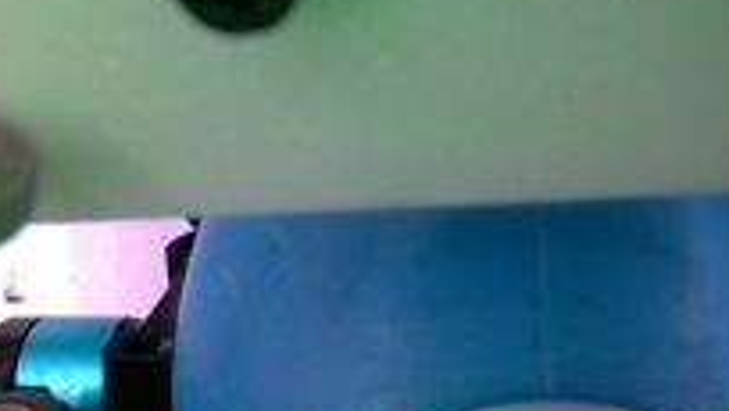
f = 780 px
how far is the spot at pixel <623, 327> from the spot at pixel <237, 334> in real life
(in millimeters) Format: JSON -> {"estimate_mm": 35}
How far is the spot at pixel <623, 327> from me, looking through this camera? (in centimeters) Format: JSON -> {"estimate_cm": 6.4}
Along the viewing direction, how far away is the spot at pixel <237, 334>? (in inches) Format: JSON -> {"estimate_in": 2.8}
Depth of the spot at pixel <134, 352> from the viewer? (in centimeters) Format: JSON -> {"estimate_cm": 8.6}
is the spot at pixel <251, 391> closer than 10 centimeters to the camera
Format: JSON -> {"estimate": true}
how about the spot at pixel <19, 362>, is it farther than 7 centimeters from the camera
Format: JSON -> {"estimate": true}
